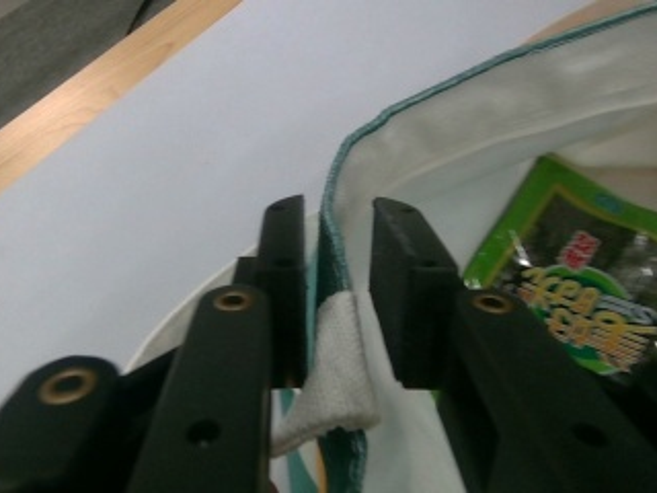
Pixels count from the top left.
Taking depth into account, the point at [202, 81] and the packet @ [600, 286] are 25.2 cm apart.
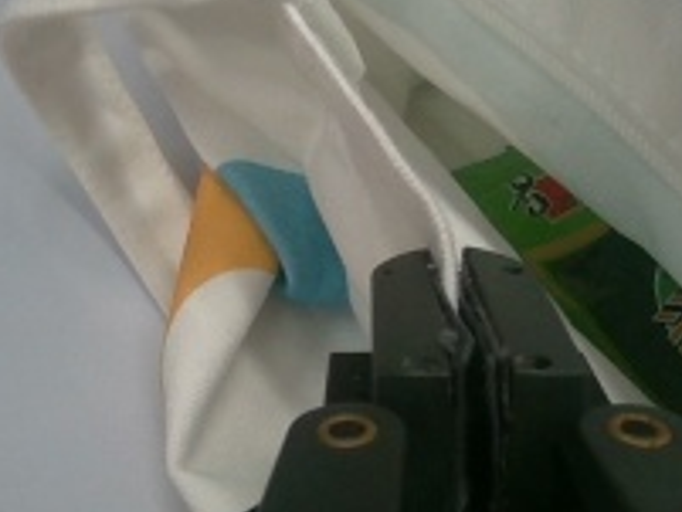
Taking depth into account, the point at [86, 449] and the bag @ [361, 120] are 11.7 cm apart.
